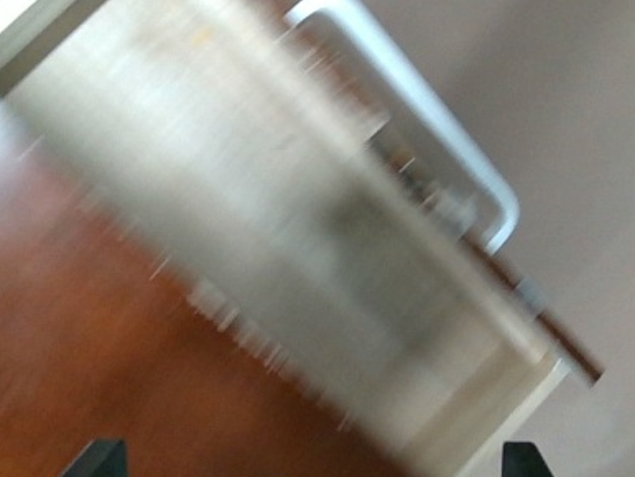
Tell me the distance between point [389, 127] and point [64, 114]. Answer in cm. Digits only. 16.1
depth from camera for the drawer at [283, 191]
Answer in cm. Digits only. 35.2
distance from camera to point [441, 4]? Answer in cm. Digits only. 46.3
